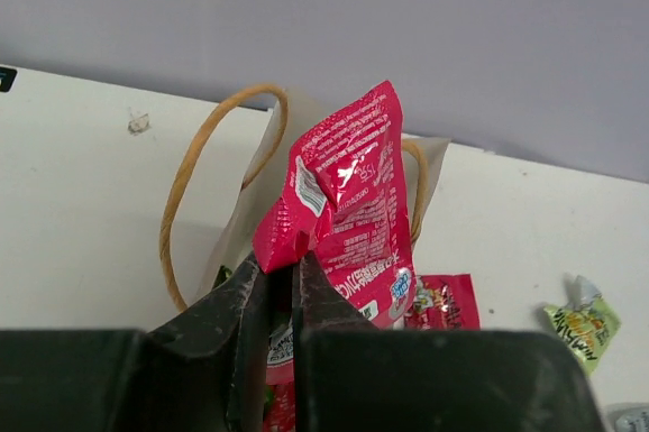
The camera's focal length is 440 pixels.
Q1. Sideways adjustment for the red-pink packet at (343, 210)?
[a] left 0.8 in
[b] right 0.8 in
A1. [b]

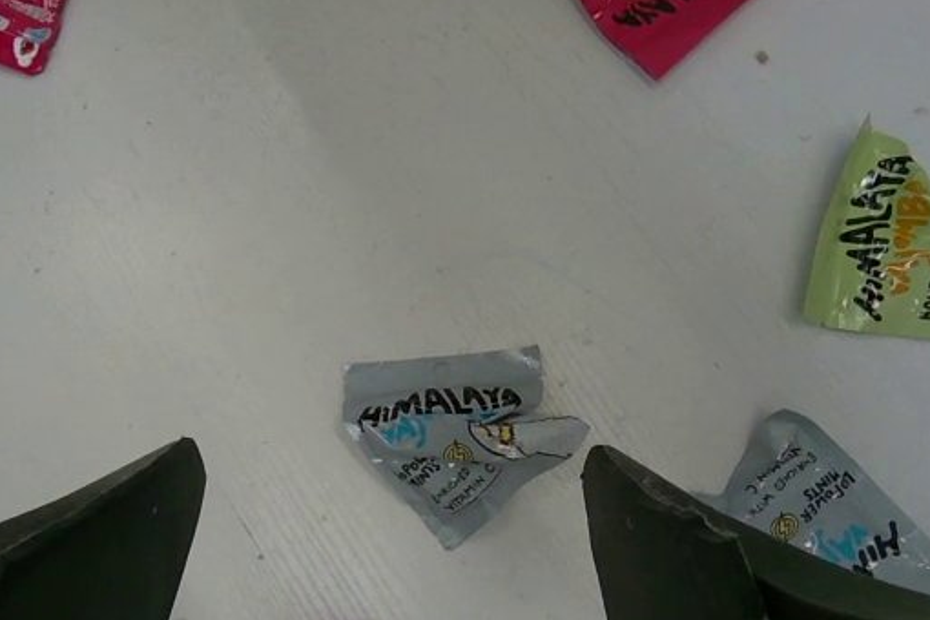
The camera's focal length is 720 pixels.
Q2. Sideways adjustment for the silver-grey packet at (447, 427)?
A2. right 0.6 in

